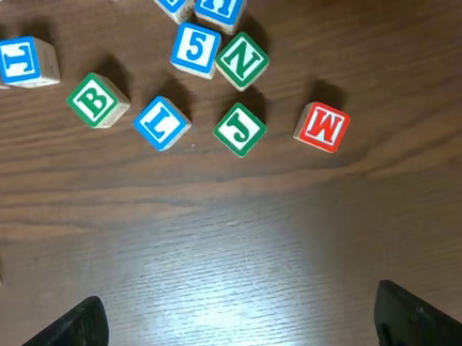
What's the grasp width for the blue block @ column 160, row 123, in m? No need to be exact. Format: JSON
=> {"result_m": 0.03}
